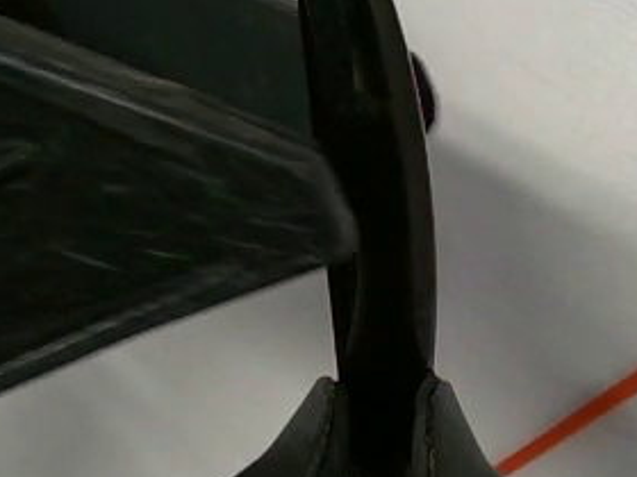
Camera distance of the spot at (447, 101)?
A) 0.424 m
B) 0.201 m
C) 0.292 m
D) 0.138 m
C
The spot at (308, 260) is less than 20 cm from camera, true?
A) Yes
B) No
A
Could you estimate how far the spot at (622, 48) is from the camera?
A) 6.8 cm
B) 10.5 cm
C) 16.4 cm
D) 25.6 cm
D
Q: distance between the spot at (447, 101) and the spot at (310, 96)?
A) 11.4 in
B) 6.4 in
B
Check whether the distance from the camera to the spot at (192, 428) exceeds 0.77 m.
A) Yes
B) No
B
